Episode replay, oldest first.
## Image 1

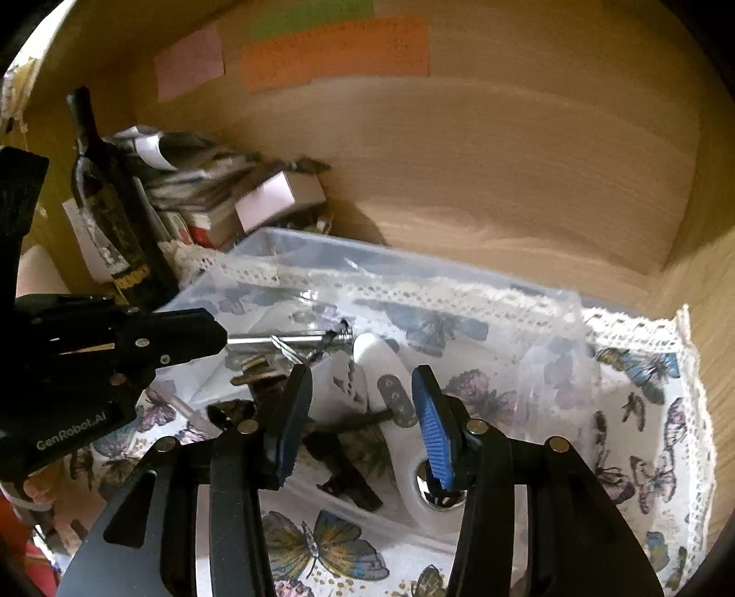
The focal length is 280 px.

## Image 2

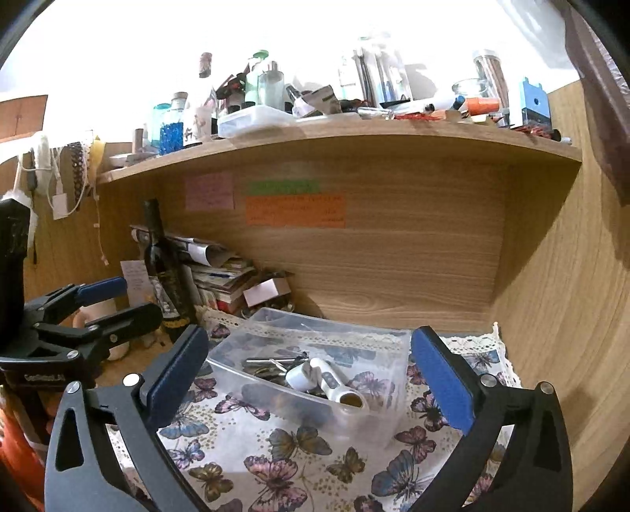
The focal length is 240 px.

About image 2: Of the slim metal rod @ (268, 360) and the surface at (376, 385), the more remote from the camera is the slim metal rod @ (268, 360).
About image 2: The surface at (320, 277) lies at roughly 49.1 centimeters from the camera.
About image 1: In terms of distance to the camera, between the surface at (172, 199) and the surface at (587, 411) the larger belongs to the surface at (172, 199).
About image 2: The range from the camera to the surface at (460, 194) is 35.6 centimeters.
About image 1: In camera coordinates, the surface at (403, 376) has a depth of 17.9 centimeters.
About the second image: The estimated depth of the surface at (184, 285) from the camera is 41.8 centimeters.
